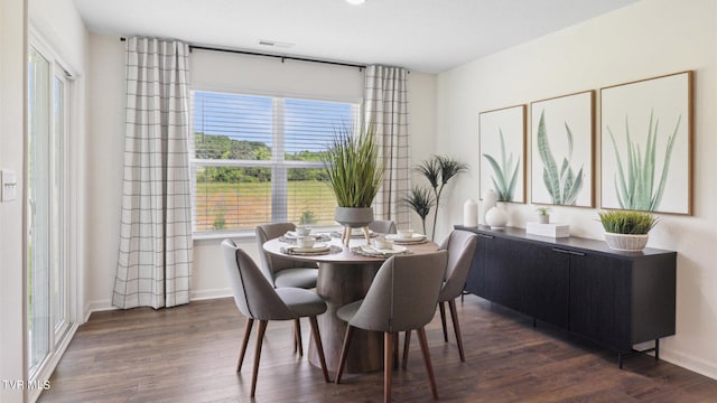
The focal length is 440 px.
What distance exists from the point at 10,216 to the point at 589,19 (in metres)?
3.99

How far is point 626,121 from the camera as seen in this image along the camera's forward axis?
3.25 m

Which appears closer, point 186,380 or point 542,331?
point 186,380

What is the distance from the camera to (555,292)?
332cm

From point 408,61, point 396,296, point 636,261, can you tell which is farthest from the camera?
point 408,61

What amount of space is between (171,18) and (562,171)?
3.51 metres

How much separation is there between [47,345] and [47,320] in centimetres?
16

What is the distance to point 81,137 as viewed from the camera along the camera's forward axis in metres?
3.65

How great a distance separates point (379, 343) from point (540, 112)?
256cm

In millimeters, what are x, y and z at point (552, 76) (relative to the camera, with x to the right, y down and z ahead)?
(1715, -1102, 3873)

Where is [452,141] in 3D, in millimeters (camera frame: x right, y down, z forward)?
(1115, -714, 5230)

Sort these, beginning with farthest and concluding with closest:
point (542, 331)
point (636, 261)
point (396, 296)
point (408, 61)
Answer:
point (408, 61) > point (542, 331) > point (636, 261) > point (396, 296)

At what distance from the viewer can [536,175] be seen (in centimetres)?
406

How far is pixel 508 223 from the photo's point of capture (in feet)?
14.4

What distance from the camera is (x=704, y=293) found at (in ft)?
9.29

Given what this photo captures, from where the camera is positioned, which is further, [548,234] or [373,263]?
[548,234]

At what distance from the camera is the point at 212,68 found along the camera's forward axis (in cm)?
441

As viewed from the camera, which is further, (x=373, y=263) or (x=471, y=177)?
(x=471, y=177)

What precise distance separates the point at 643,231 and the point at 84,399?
358cm

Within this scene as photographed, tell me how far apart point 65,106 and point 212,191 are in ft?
4.84

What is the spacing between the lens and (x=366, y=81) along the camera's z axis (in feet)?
16.4

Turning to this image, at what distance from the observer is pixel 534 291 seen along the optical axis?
3.50m

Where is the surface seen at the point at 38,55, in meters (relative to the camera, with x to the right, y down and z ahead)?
(-1.92, -0.88, 2.63)
